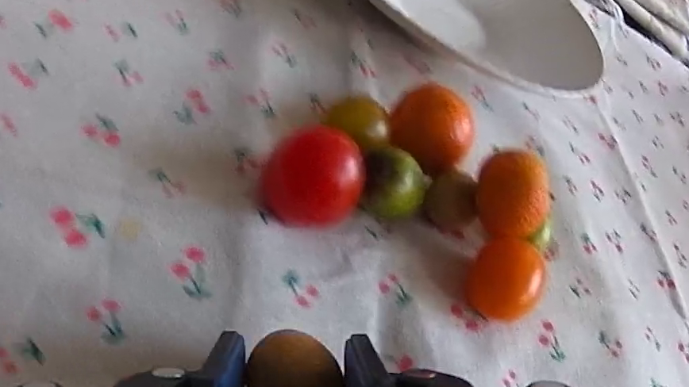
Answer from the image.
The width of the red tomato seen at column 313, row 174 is 3.7 cm.
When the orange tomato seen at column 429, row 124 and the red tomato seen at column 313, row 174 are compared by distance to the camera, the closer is the red tomato.
